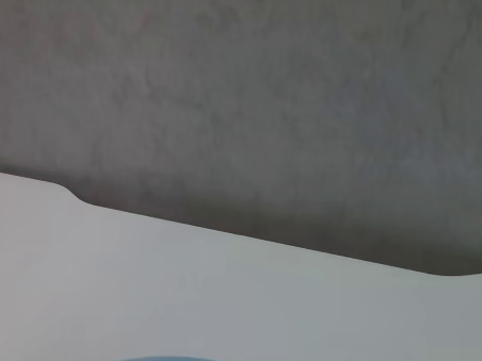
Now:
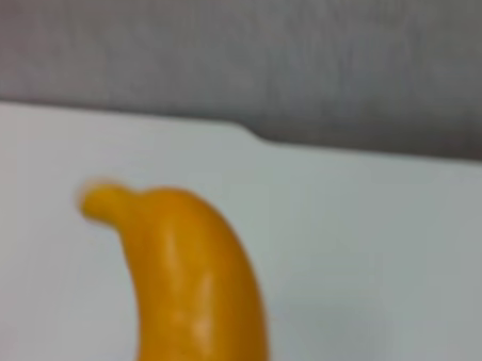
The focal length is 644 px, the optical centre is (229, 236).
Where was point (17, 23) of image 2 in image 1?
out of view
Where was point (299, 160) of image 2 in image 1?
[110, 216]
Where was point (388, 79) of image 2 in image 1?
[194, 156]
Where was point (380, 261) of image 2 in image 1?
[160, 303]
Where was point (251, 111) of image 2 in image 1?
[75, 170]
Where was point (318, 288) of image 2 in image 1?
[99, 320]
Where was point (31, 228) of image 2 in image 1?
out of view
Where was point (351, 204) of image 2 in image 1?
[146, 256]
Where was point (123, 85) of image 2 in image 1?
out of view
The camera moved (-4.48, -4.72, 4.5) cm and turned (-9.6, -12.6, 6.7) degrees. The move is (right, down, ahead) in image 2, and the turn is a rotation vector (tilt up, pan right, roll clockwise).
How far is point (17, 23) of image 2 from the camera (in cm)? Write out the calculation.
In image 1: out of view, so can't triangulate
Depth ≈ 67.5 cm
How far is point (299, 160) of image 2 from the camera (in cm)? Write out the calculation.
In image 1: (110, 216)
Lens distortion: small
Corrected for the turn = (110, 216) rotated by (9.6, 12.6, -6.7) degrees = (244, 113)
Disparity in x = 244 - 299 = -55 px
Pixels from centre = 244 - 229 = 15 px
Depth = (focal length * move right - pixels from centre * move ahead) / disparity = (644 * (-4.48) - 15 * 4.5) / (-55) = (-2885.12 - 67.5) / (-55) = -2952.62 / (-55) = 53.7 cm
